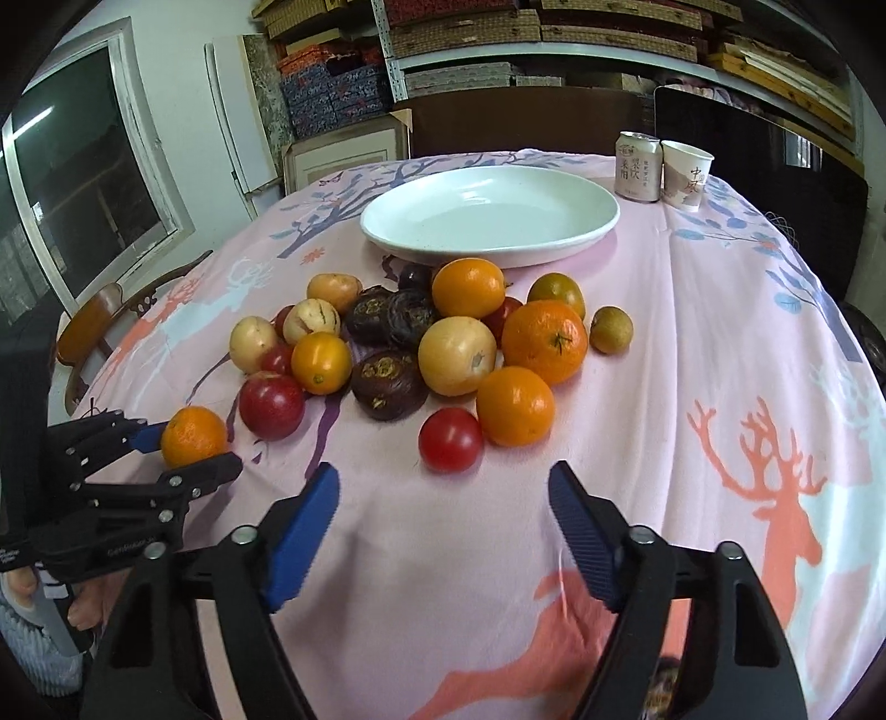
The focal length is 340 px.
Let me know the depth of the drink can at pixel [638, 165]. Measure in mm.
The drink can at pixel [638, 165] sits about 312 millimetres away.
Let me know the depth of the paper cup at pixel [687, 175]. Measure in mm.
The paper cup at pixel [687, 175] sits about 281 millimetres away.
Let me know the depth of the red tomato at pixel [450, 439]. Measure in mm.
The red tomato at pixel [450, 439] sits about 144 millimetres away.
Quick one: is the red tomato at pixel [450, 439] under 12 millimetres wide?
No.
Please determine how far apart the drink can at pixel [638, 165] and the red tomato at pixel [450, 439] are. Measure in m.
Just about 0.410 metres.
